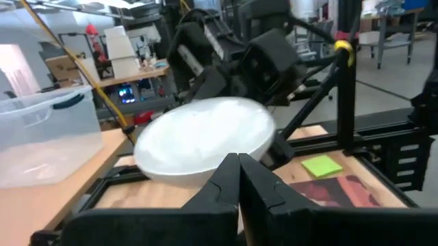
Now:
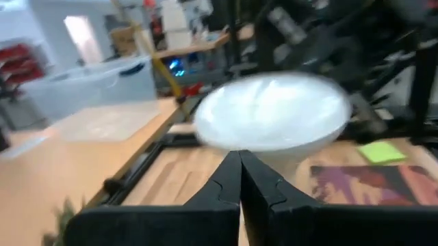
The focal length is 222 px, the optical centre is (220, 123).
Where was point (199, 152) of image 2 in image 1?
[149, 186]
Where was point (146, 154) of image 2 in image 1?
[90, 193]
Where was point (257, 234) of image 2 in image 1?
on the gripper
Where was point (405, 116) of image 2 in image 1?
[337, 130]
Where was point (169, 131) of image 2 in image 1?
[116, 164]
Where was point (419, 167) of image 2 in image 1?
[354, 177]
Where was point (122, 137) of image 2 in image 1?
[60, 177]
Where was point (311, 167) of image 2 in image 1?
hidden
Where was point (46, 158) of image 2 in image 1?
out of view
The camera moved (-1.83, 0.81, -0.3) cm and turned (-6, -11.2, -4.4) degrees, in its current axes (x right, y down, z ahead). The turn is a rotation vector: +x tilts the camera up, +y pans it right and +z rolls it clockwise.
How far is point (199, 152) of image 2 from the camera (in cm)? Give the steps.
Same point in image 1: (149, 186)
Lens distortion: small
With the camera's turn undone = (149, 186) rotated by (6, 11.2, 4.4) degrees = (192, 156)
Shift in x = 192 − 199 = -7 px, too small to triangulate
Estimated depth ≈ 68.0 cm
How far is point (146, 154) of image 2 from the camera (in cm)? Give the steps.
Same point in image 1: (90, 193)
Lens distortion: small
With the camera's turn undone = (90, 193) rotated by (6, 11.2, 4.4) degrees = (142, 156)
Shift in x = 142 − 146 = -4 px, too small to triangulate
Estimated depth ≈ 70.8 cm
